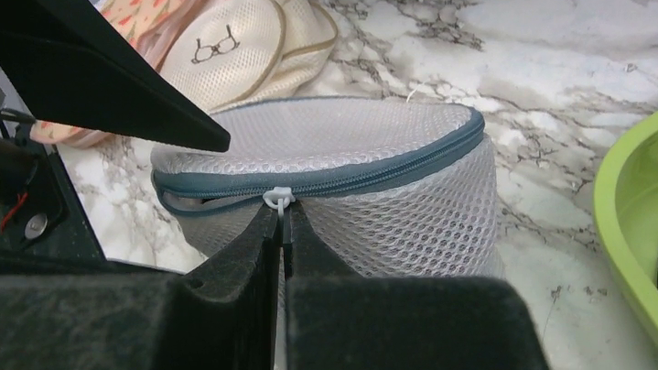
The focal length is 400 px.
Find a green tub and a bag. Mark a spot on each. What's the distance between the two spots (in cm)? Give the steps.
Green tub: pixel (641, 177), depth ≈ 21.9 cm
Bag: pixel (382, 164), depth ≈ 13.1 cm
Difference in the image plane ≈ 16.3 cm
Depth difference = 21.9 - 13.1 = 8.8 cm
Straight-line distance = √(difference in the image plane² + depth difference²) = √(16.3² + 8.8²) = 18.5 cm
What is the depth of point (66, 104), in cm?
13.9
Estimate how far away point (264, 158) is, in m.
0.148
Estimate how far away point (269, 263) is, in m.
0.095
